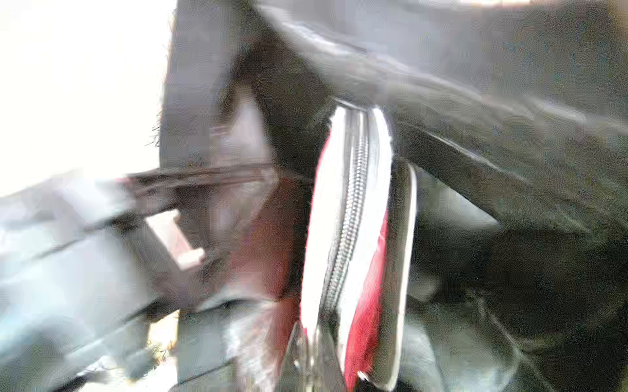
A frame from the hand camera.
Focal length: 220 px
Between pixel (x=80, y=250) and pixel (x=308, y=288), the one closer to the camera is pixel (x=80, y=250).
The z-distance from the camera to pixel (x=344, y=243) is 9.5 centimetres.
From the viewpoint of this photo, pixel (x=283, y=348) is 15.0 centimetres away.
